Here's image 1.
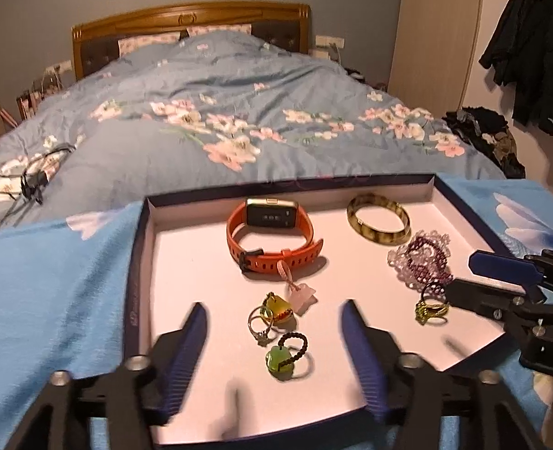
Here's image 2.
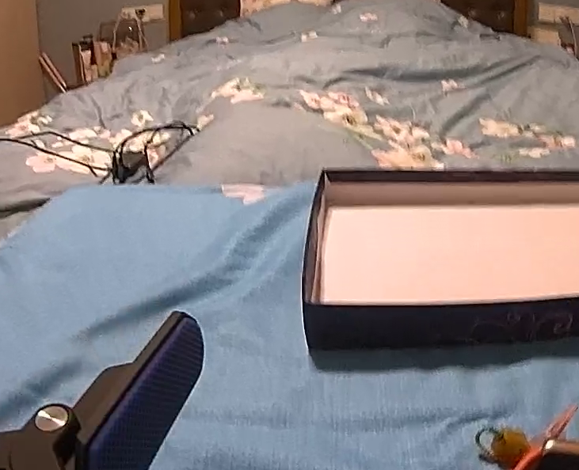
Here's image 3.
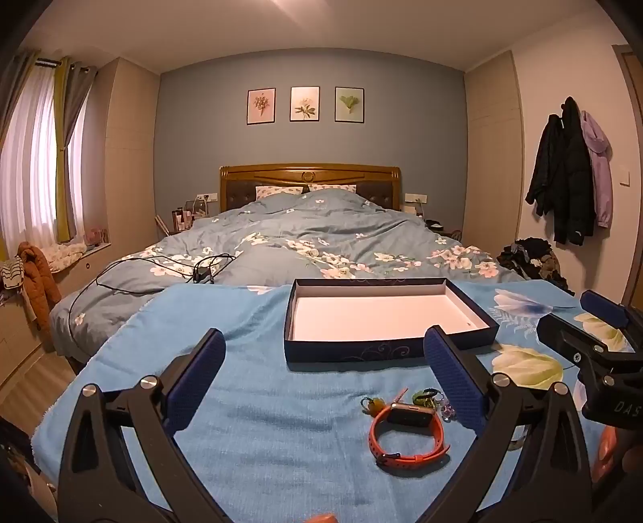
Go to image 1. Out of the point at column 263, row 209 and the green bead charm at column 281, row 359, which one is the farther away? the point at column 263, row 209
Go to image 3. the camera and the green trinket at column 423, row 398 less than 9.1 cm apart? no
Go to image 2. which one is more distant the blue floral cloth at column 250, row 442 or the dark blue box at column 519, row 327 the dark blue box
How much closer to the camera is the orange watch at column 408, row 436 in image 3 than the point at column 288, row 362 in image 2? 8.8 cm
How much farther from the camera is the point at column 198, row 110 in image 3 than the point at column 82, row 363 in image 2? 183.5 cm
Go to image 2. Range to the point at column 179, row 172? 62.1 cm
